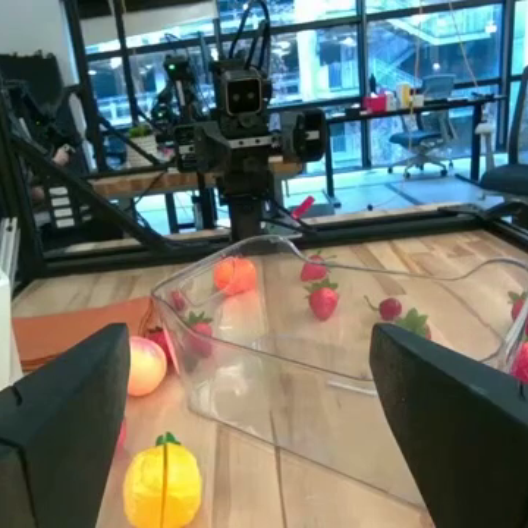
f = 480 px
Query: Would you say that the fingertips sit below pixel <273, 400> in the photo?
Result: No
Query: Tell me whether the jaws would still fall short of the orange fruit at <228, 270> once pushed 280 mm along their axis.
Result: Yes
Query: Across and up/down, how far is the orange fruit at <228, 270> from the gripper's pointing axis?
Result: Left by 1 mm / down by 127 mm
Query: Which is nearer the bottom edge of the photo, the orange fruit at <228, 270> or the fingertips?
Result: The fingertips
